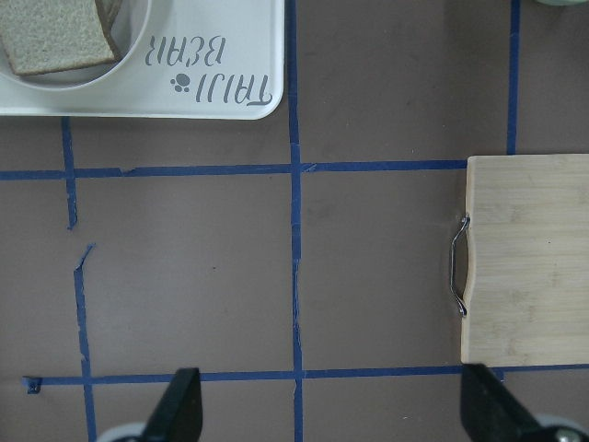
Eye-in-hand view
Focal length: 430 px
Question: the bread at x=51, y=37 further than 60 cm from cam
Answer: No.

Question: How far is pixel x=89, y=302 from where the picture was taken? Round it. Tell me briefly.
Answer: About 48 cm from the camera.

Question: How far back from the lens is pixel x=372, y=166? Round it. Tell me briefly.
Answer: That's 47 cm.

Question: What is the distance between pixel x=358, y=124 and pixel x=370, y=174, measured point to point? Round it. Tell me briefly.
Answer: Around 6 cm.

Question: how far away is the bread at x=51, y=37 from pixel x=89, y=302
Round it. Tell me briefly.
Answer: Roughly 28 cm.

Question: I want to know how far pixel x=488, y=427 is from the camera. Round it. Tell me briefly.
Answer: Maybe 12 cm.

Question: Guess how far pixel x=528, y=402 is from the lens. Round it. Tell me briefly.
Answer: Roughly 51 cm from the viewpoint.

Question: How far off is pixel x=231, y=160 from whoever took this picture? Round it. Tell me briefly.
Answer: Close to 47 cm.

